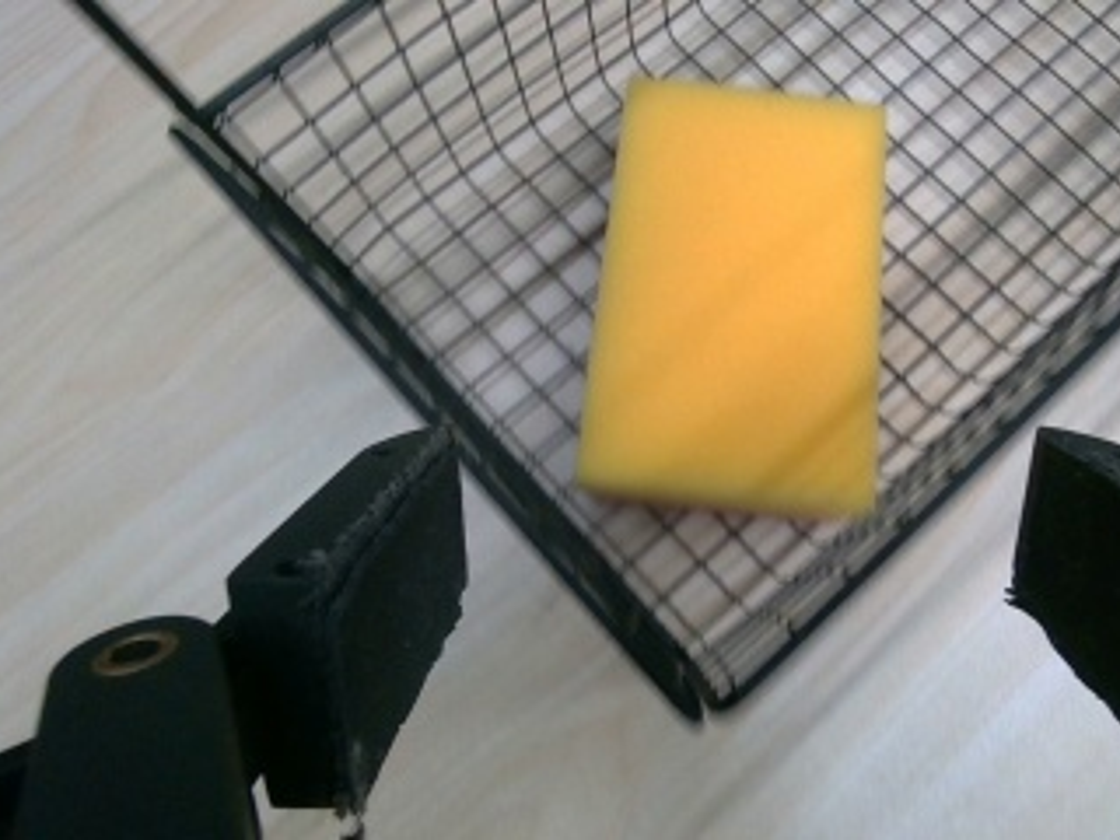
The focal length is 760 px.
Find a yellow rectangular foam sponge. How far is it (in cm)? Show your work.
Location: (729, 400)
Endpoints: (599, 285), (877, 313)
Apparent size = sqrt((877 - 599)^2 + (313 - 285)^2) = 279 px
Actual size: about 6.7 cm
Distance = focal length * actual size / apparent size = 760 * 6.7 / 279 = 18.3 cm
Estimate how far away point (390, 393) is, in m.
0.21
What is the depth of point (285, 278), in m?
0.22
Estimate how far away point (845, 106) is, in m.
0.19
